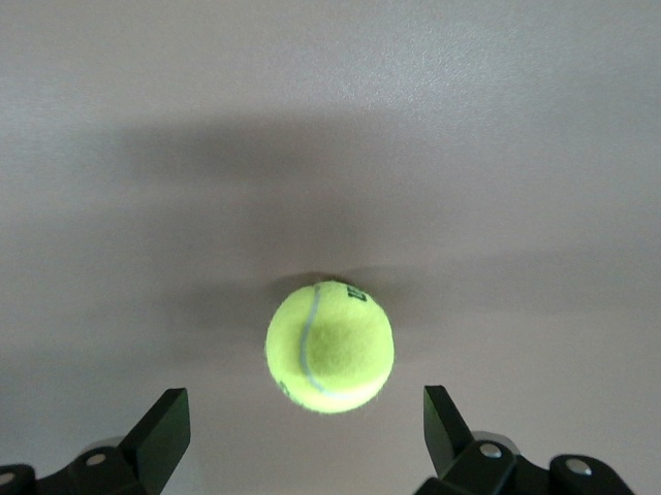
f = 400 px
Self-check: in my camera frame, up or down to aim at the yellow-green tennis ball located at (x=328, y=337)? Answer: For the fingers to point right at the yellow-green tennis ball located at (x=328, y=337), the wrist-cam view says move up.
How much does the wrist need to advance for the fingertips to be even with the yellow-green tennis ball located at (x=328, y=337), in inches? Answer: For the fingertips to be even with the yellow-green tennis ball located at (x=328, y=337), the arm must advance 1.0 inches.
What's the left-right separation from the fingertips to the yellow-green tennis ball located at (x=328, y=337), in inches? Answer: Centering the tool tip on the yellow-green tennis ball located at (x=328, y=337) calls for a sideways translation of 0.4 inches to the right.
